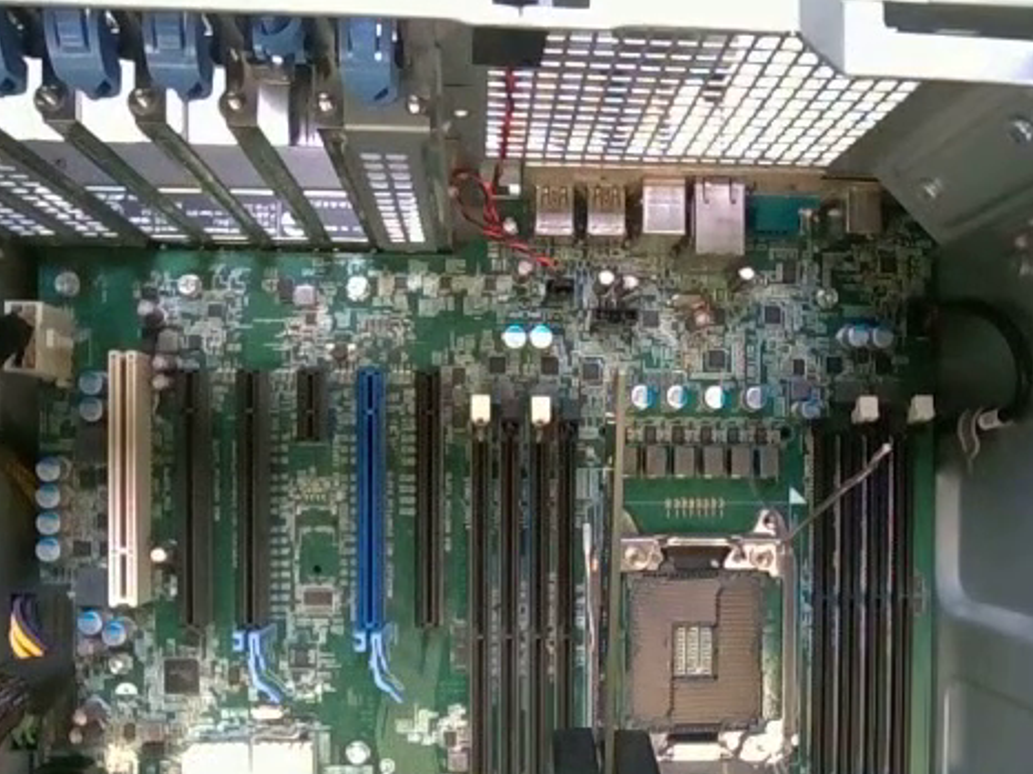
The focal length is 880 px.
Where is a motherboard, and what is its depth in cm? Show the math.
Pixel: (391, 517)
Opposite edges: (69, 596), (929, 531)
Apparent size = sqrt((929 - 69)**2 + (596 - 531)**2) = 862 px
Physical size ~ 30.7 cm
Depth = focal length * physical size / apparent size = 880 * 30.7 / 862 = 31.3 cm
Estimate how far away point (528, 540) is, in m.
0.311
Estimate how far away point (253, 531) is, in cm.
30.2
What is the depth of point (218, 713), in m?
0.307
